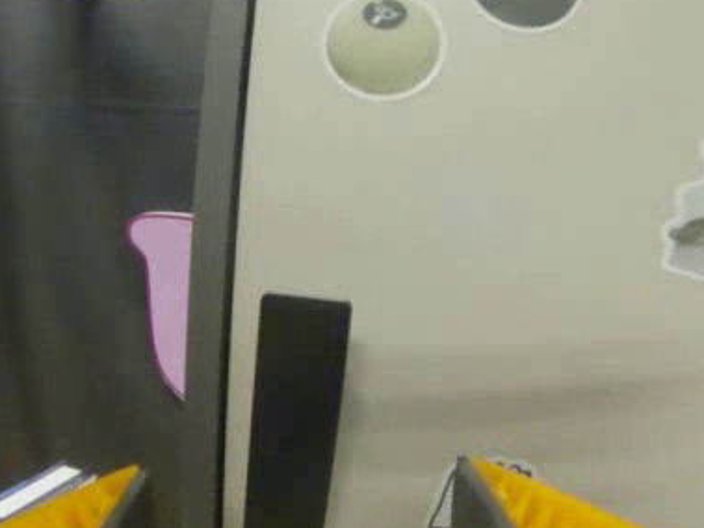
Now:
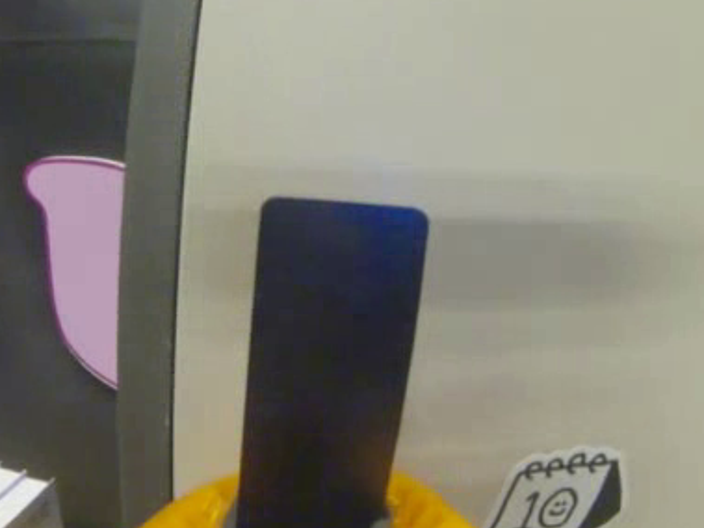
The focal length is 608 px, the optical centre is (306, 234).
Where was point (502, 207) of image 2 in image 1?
[431, 300]
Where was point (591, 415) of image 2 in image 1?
[506, 447]
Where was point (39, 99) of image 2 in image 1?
[138, 159]
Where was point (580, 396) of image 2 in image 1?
[496, 433]
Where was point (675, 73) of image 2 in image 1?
[576, 194]
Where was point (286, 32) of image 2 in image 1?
[286, 180]
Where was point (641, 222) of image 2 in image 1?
[541, 309]
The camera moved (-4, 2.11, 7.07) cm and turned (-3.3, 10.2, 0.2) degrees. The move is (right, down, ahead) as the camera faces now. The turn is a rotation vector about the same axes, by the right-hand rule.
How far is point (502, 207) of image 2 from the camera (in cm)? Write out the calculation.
Same point in image 1: (431, 300)
Lens distortion: too large to triangulate
Depth by eye ≈ 13.8 cm
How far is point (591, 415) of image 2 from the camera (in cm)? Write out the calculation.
Same point in image 1: (506, 447)
Lens distortion: too large to triangulate
Depth by eye ≈ 14.3 cm
